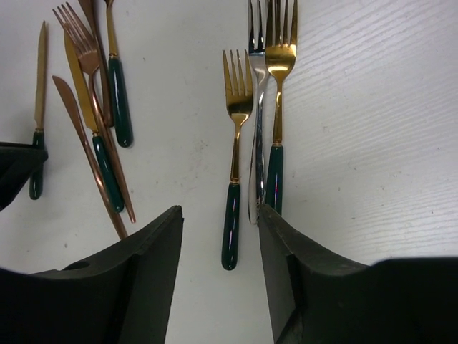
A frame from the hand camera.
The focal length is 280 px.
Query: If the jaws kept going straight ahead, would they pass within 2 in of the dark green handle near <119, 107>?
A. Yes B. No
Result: B. No
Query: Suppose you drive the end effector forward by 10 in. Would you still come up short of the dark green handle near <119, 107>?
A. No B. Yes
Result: A. No
